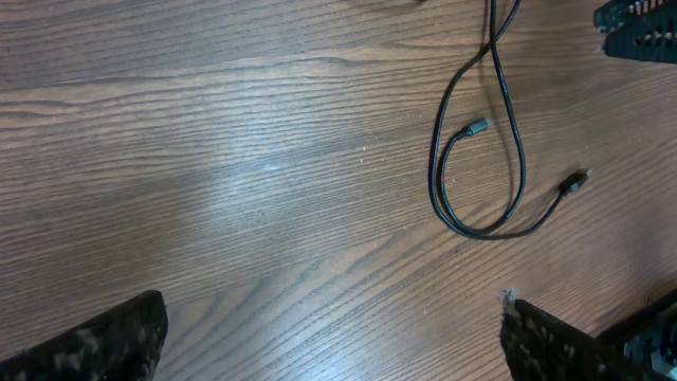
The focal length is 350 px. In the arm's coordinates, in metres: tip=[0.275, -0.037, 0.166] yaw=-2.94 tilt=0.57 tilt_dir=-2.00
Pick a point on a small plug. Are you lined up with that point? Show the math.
Small plug: pixel (572, 184)
Where the gripper would land: (255, 233)
Gap right in the picture ≈ 0.342 m
Gap up in the picture ≈ 0.041 m
Picture right, in the arm's axes = (cos(yaw), sin(yaw)) = (cos(-2.94), sin(-2.94)) = (-0.980, -0.200)
Picture up, in the arm's axes = (-sin(yaw), cos(yaw)) = (0.200, -0.980)
Move = gap right × picture right + gap up × picture up = 0.342 × (-0.980, -0.200) + 0.041 × (0.200, -0.980) = (-0.327, -0.109) m
Goal = tip + move = (0.275, -0.037) + (-0.327, -0.109) = (-0.052, -0.146) m
Distance to move = √((-0.327)² + (-0.109)²) = 0.345 m
Lined up (within 0.02 m)? 0.345 ≥ 0.02, so no
